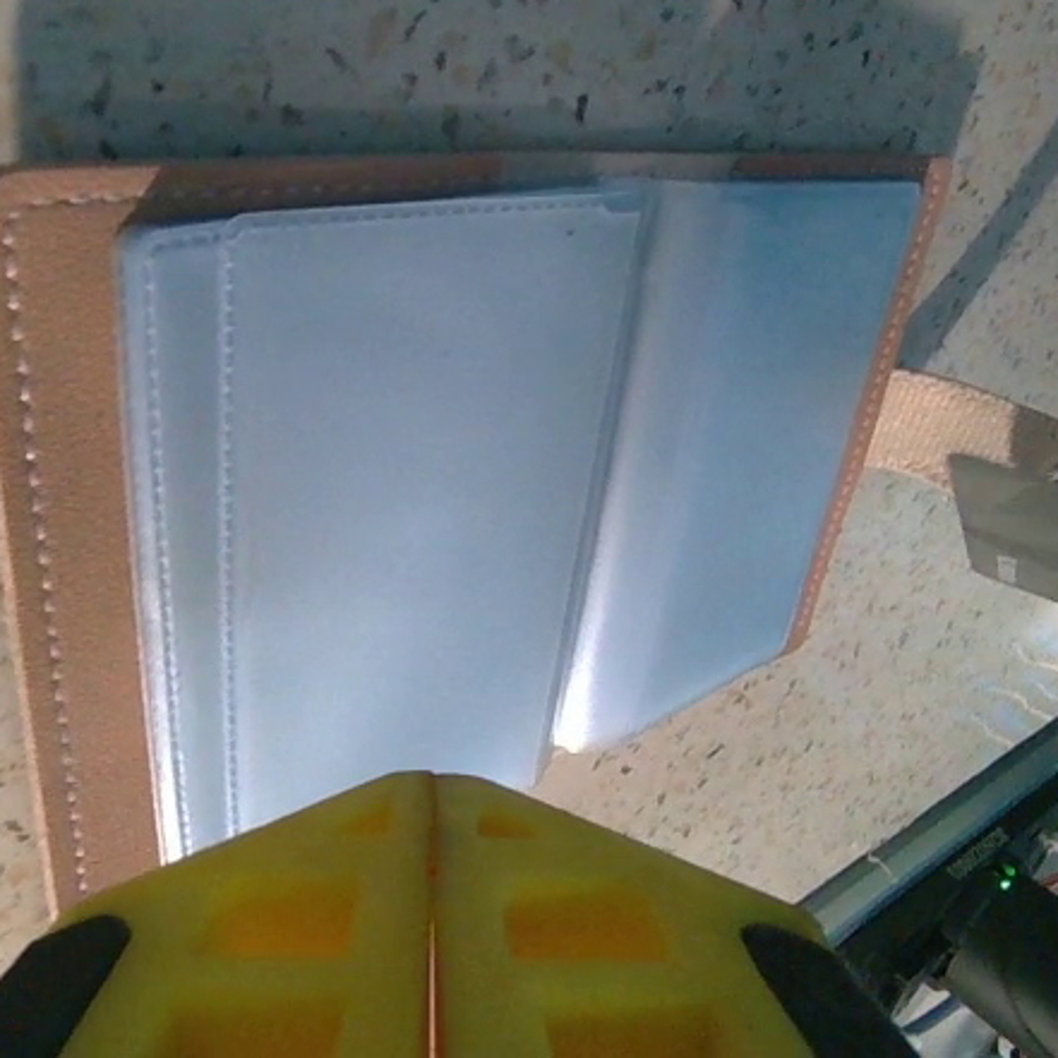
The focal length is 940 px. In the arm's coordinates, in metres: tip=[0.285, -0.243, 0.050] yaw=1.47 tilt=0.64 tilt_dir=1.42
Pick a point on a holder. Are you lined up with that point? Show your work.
Holder: pixel (421, 481)
Where the gripper would land if lowered vertically: (288, 668)
Offset right in the picture: about 0.019 m
Offset up in the picture: about 0.021 m
Picture right, in the arm's axes = (cos(yaw), sin(yaw)) = (cos(1.47), sin(1.47)) = (0.101, 0.995)
Picture up, in the arm's axes = (-sin(yaw), cos(yaw)) = (-0.995, 0.101)
Move = offset right * picture right + offset up * picture up = 0.019 * (0.101, 0.995) + 0.021 * (-0.995, 0.101) = (-0.019, 0.021) m
New position = tip + move = (0.285, -0.243) + (-0.019, 0.021) = (0.266, -0.222) m
Length of the move = sqrt((-0.019)^2 + 0.021^2) = 0.028 m
Lined up (within 0.02 m)? 0.028 >= 0.02, so no
